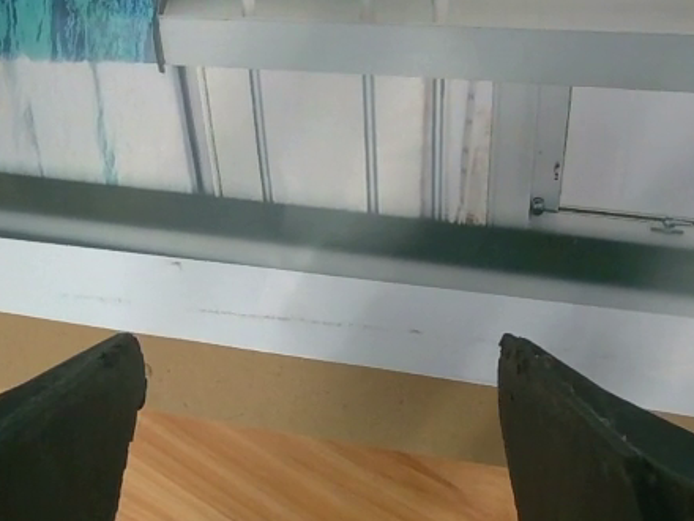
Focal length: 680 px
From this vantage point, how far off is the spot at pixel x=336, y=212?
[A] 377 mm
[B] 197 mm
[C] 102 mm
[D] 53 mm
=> B
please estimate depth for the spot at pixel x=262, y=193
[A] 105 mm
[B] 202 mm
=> B
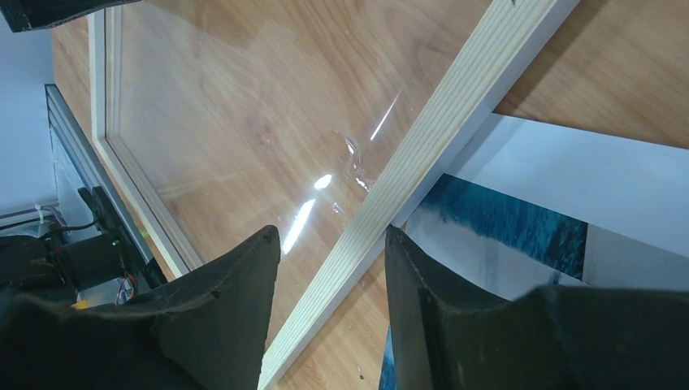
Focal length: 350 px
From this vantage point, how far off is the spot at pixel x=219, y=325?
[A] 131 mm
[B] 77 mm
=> B
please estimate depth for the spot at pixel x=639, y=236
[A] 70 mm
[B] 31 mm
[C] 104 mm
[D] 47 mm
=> C
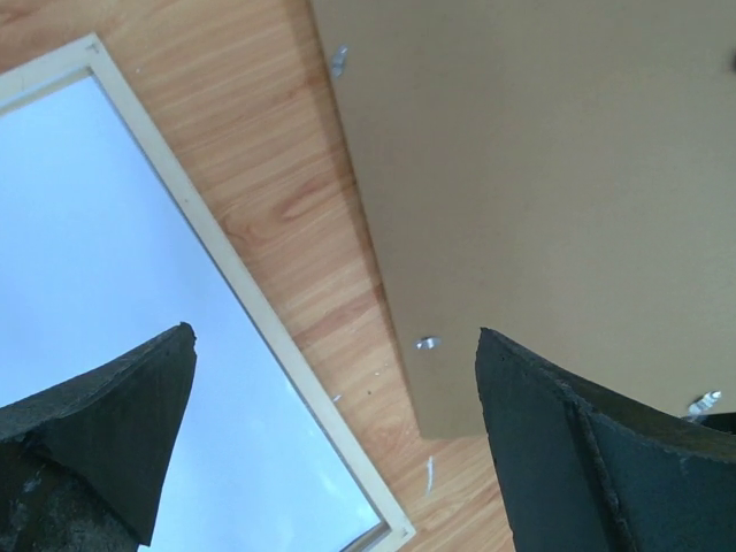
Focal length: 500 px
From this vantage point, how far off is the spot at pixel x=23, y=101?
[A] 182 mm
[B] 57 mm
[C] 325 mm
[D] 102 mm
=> C
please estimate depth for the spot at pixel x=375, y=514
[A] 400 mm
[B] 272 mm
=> A
